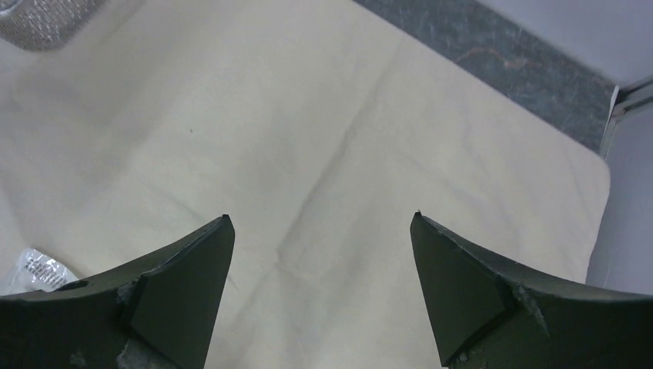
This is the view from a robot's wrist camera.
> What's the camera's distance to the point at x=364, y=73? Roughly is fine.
About 376 millimeters
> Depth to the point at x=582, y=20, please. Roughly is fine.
About 408 millimeters
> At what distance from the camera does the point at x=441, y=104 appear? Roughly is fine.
About 384 millimeters
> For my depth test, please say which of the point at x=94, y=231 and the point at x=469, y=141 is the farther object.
The point at x=469, y=141
